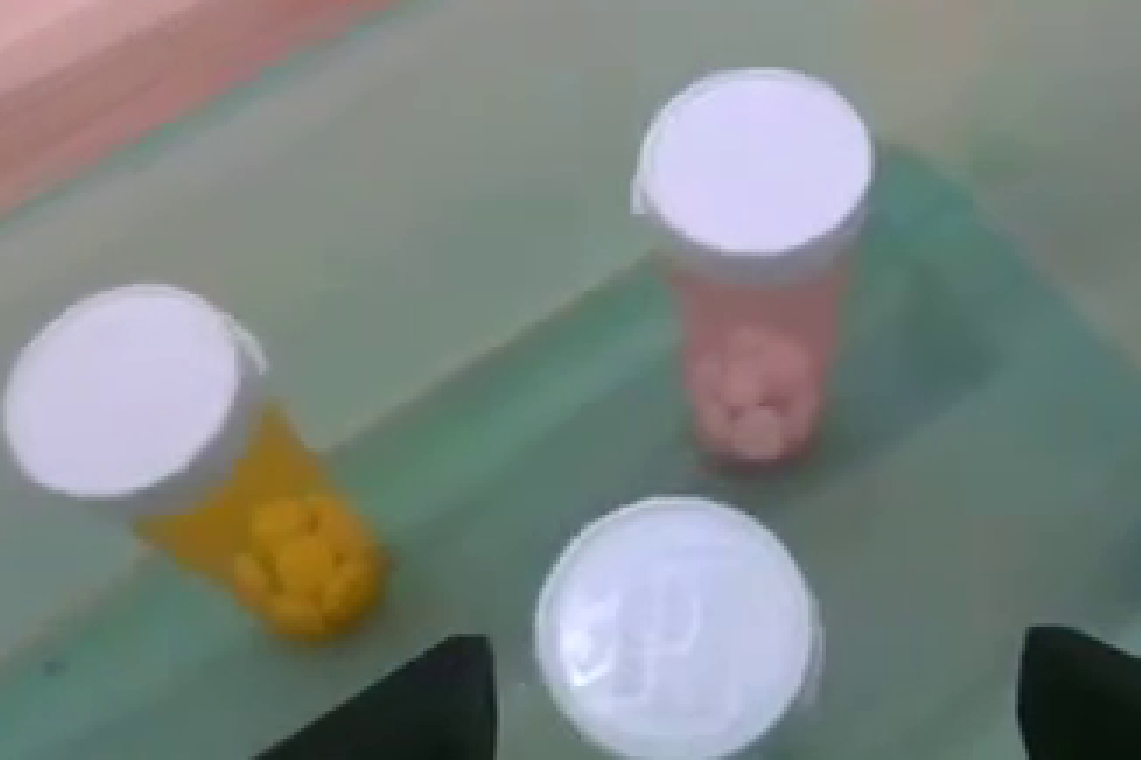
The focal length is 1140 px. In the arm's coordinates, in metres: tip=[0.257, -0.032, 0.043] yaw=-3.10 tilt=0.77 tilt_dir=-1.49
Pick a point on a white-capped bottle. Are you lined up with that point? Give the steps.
White-capped bottle: at (680, 646)
Going straight down, the gripper lands at: (751, 683)
Offset right in the image ≈ -0.007 m
Offset up in the image ≈ 0.003 m
Image right, in the arm's axes = (cos(yaw), sin(yaw)) = (cos(-3.10), sin(-3.10)) = (-0.999, -0.042)
Image up, in the arm's axes = (-sin(yaw), cos(yaw)) = (0.042, -0.999)
Move = offset right · image right + offset up · image up = -0.007 · (-0.999, -0.042) + 0.003 · (0.042, -0.999) = (0.007, -0.003) m
Goal = tip + move = (0.257, -0.032) + (0.007, -0.003) = (0.264, -0.035) m
Distance to move = √(0.007² + (-0.003)²) = 0.008 m
Lined up (within 0.02 m)? 0.008 < 0.02, so yes
